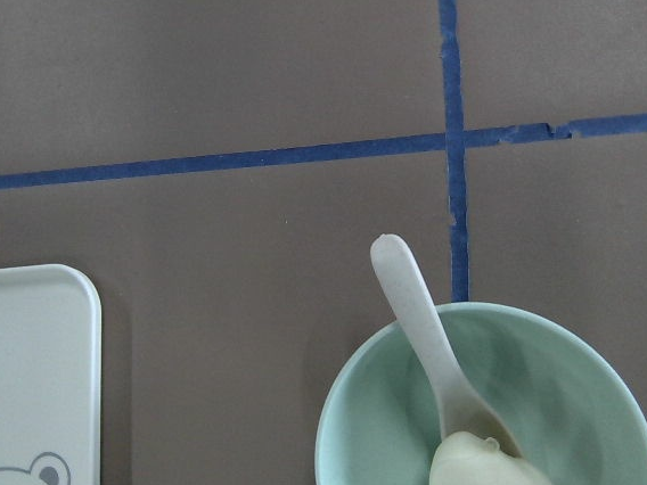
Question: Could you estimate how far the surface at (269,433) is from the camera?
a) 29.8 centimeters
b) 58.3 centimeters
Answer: a

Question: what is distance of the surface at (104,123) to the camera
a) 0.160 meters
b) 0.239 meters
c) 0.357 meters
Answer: c

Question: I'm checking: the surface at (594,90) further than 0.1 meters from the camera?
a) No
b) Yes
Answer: b

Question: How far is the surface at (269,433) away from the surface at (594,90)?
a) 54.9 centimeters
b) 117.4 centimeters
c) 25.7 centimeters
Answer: c

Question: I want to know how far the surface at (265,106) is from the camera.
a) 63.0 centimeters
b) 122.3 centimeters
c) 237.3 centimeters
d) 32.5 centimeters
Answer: d

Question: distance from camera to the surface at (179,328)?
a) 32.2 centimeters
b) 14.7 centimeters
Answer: a

